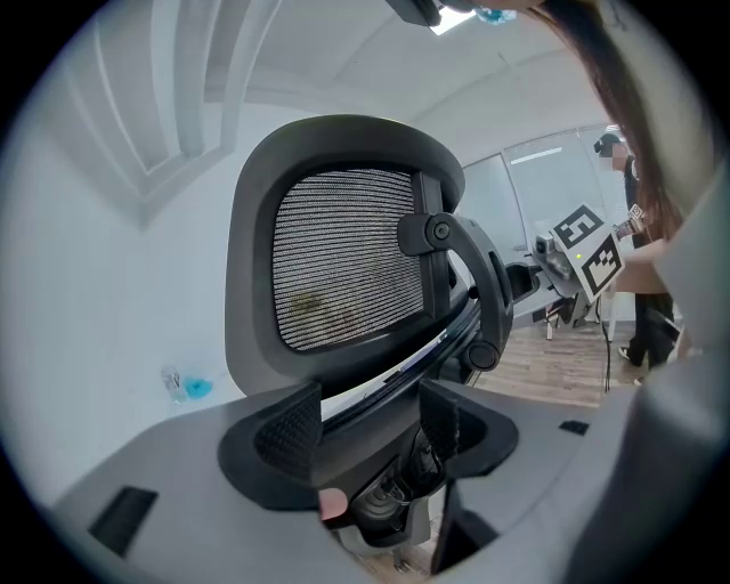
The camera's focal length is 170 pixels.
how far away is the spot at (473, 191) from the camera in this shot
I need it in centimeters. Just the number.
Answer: 203.2
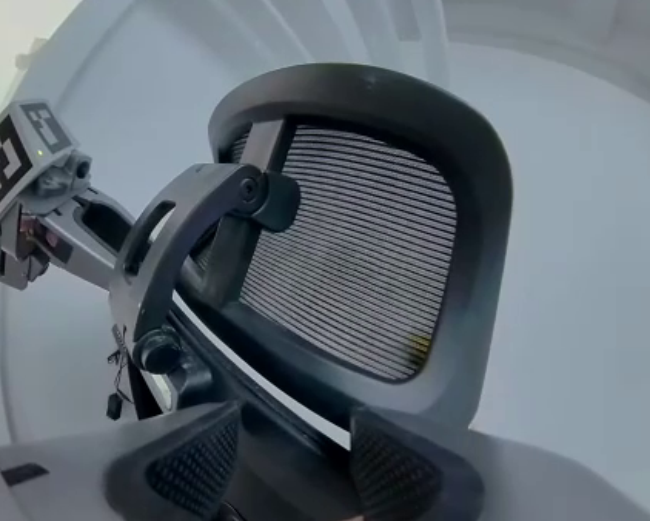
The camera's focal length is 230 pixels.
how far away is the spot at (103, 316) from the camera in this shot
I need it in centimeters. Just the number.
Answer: 53.2
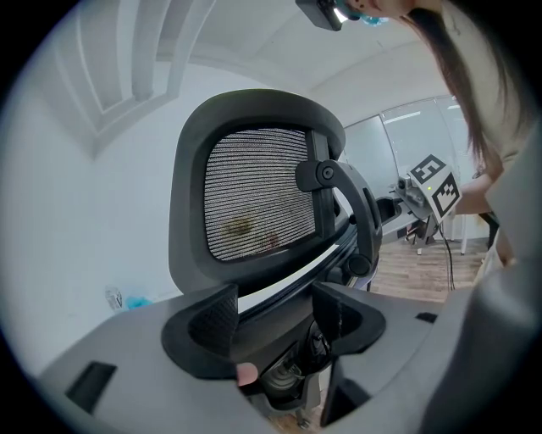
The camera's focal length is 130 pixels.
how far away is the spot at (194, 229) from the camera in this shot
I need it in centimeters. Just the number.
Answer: 8.8
